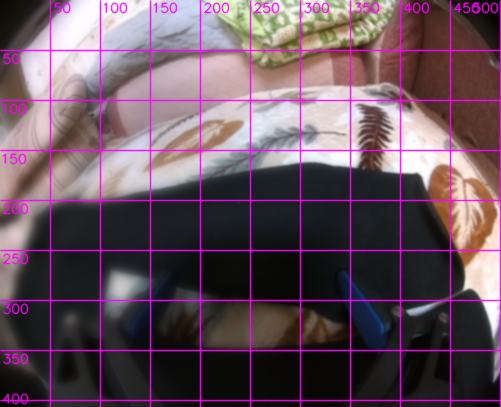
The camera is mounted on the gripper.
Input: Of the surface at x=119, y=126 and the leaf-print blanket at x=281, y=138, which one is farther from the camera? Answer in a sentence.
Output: Depth comparison of the leaf-print blanket at x=281, y=138 and the surface at x=119, y=126: the farther is the surface at x=119, y=126.
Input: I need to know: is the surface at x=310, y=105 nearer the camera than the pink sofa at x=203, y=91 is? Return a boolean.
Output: True
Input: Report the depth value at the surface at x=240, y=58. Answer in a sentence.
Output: The z-distance from the camera to the surface at x=240, y=58 is 34.2 cm.
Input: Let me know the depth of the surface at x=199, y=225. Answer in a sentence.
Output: The z-distance from the camera to the surface at x=199, y=225 is 13.6 cm.
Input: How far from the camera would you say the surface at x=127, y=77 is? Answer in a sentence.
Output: From the lens, the surface at x=127, y=77 is about 37.3 cm away.
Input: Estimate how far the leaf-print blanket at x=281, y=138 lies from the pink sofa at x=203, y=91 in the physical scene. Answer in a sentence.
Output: The distance from the pink sofa at x=203, y=91 to the leaf-print blanket at x=281, y=138 is 33.6 cm.
